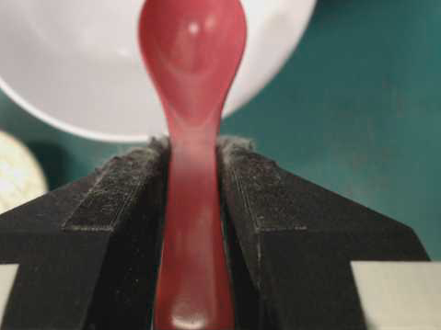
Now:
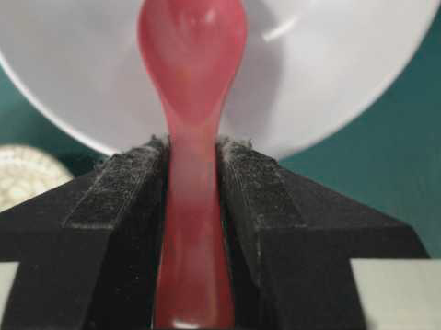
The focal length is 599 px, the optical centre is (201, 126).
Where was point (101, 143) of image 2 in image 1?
[53, 119]
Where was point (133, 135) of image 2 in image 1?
[80, 115]
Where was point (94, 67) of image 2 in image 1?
[53, 63]
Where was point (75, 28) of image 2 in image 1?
[39, 32]
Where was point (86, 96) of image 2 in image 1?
[44, 84]
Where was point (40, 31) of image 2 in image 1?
[10, 31]
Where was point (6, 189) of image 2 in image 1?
out of view
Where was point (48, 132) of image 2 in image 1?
[15, 121]
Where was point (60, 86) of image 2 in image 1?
[24, 75]
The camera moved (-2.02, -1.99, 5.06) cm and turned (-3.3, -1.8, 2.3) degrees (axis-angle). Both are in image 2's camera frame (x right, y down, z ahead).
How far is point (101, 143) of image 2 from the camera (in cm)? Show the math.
In image 1: (53, 119)
Lens distortion: small
Corrected for the turn = (53, 119) rotated by (3.3, 1.8, -2.3) degrees = (72, 90)
Parallax in y = 90 - 143 = -53 px
Pixels from centre = 90 - 126 = -36 px
Depth = (focal length * move down - pixels from centre * move ahead) / parallax = (599 * (-1.99) - (-36) * 5.06) / (-53) = (-1192.01 - (-182.16)) / (-53) = -1009.85 / (-53) = 19.1 cm
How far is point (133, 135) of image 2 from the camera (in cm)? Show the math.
In image 1: (80, 115)
Lens distortion: small
Corrected for the turn = (80, 115) rotated by (3.3, 1.8, -2.3) degrees = (98, 85)
Parallax in y = 85 - 135 = -50 px
Pixels from centre = 85 - 126 = -41 px
Depth = (focal length * move down - pixels from centre * move ahead) / parallax = (599 * (-1.99) - (-41) * 5.06) / (-50) = (-1192.01 - (-207.46)) / (-50) = -984.55 / (-50) = 19.7 cm
